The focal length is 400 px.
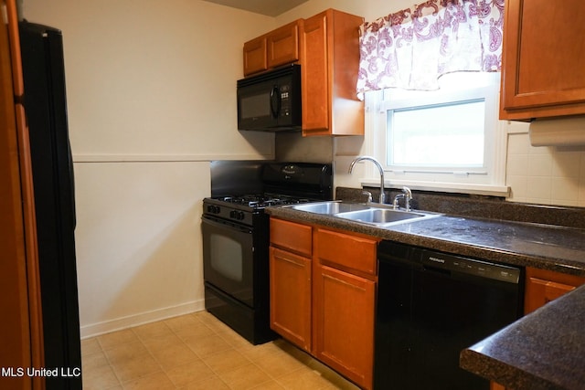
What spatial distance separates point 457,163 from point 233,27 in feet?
6.84

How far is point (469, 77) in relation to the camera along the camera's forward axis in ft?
7.14

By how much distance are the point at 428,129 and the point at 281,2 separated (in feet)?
5.18

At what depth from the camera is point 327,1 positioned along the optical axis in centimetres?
292

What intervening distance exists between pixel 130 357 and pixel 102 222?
3.04ft

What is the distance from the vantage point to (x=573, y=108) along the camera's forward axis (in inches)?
58.1

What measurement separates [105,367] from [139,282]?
2.29 feet

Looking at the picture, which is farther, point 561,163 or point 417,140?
point 417,140

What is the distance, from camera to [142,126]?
2.88 metres

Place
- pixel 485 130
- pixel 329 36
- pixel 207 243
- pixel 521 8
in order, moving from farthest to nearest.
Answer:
1. pixel 207 243
2. pixel 329 36
3. pixel 485 130
4. pixel 521 8

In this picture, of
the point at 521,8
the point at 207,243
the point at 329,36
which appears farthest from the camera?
the point at 207,243

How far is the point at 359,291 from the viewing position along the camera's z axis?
192 centimetres

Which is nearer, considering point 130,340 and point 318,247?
point 318,247

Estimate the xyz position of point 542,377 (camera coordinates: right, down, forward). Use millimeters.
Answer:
(348, 255, 554)

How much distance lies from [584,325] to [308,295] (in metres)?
1.63

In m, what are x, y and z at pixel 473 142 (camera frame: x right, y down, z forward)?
(1.01, -0.29, 2.21)

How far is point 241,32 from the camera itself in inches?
129

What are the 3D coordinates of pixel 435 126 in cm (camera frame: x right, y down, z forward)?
(87, -42, 243)

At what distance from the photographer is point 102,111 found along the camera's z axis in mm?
2723

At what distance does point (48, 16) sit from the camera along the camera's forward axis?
2.50 m

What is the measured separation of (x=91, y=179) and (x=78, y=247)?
1.55 feet

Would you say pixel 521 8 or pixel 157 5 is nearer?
pixel 521 8

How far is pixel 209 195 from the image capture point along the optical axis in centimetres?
323
